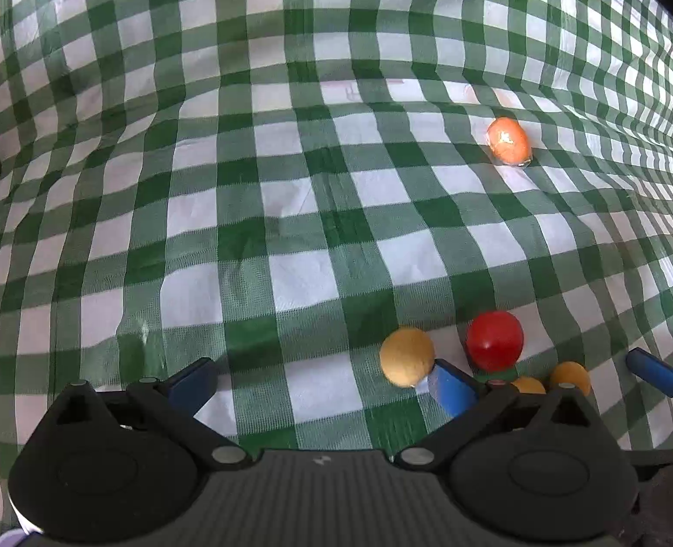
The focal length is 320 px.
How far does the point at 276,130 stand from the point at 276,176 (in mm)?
51

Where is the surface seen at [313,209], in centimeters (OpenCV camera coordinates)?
(-1.3, -3.8, 18.8)

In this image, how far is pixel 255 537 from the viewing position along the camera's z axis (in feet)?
0.114

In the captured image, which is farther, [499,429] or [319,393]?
[319,393]

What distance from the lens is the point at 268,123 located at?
22.4 centimetres

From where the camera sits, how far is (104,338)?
0.457 ft

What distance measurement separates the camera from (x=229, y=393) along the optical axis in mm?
136

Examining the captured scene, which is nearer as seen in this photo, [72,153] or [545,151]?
[72,153]

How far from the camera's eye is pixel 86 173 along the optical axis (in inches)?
7.62

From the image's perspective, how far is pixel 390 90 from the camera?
255mm

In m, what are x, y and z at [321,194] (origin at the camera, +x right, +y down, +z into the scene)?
(-0.009, -0.048, 0.194)

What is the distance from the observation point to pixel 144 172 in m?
0.195

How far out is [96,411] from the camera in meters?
0.060

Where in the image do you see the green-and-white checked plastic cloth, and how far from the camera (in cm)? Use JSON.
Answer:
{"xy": [291, 168], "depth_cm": 20.3}

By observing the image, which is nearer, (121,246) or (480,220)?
(121,246)

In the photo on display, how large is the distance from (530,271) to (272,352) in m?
0.162

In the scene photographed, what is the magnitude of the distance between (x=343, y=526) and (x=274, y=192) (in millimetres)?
181

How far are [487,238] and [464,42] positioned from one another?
0.762ft
